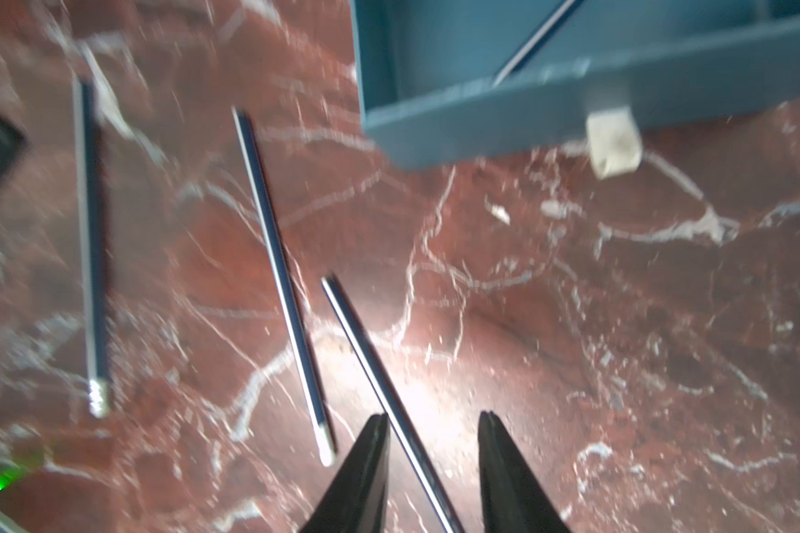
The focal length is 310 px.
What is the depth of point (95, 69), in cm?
19.2
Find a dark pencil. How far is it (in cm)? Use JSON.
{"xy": [244, 130], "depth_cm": 17.5}
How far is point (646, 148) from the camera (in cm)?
15.4
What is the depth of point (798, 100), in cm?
14.6
